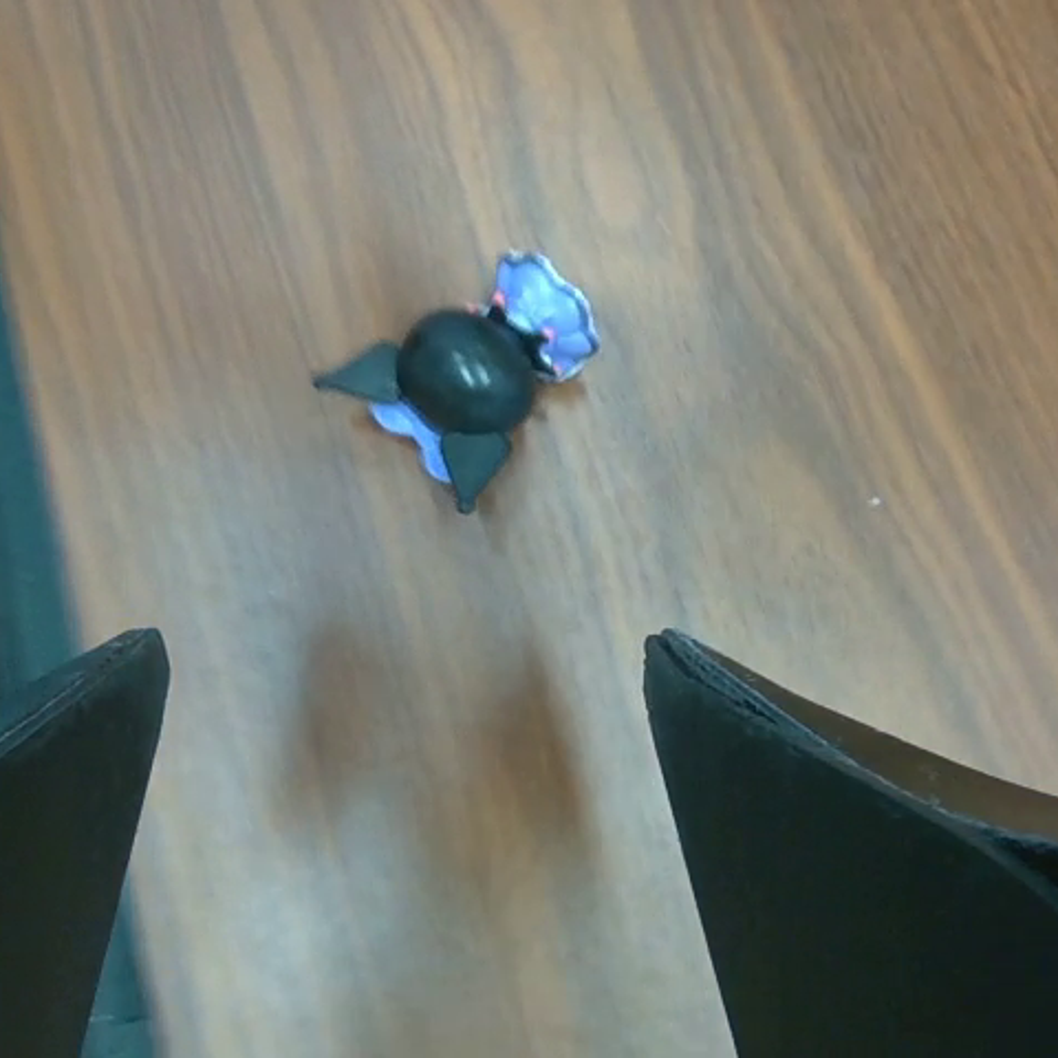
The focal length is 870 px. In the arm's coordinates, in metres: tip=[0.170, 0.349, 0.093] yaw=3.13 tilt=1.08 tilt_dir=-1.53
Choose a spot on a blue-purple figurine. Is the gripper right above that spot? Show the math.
Blue-purple figurine: at (457, 386)
Going straight down, the gripper lands at: (431, 671)
Offset right in the picture ≈ 0.009 m
Offset up in the picture ≈ 0.064 m
Picture right, in the arm's axes = (cos(yaw), sin(yaw)) = (cos(3.13), sin(3.13)) = (-1.000, 0.012)
Picture up, in the arm's axes = (-sin(yaw), cos(yaw)) = (-0.012, -1.000)
Move = offset right × picture right + offset up × picture up = 0.009 × (-1.000, 0.012) + 0.064 × (-0.012, -1.000) = (-0.010, -0.064) m
Goal = tip + move = (0.170, 0.349) + (-0.010, -0.064) = (0.160, 0.285) m
Distance to move = √((-0.010)² + (-0.064)²) = 0.065 m
Lined up (within 0.02 m)? 0.065 ≥ 0.02, so no
